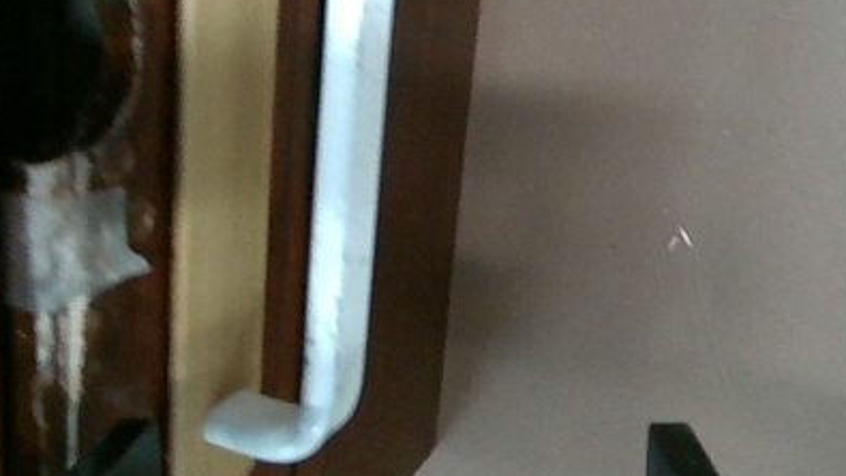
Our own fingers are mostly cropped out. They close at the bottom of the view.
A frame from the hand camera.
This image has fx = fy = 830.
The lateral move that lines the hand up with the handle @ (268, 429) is 2.8 centimeters to the left.
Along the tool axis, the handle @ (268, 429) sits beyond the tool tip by 0.6 centimeters.
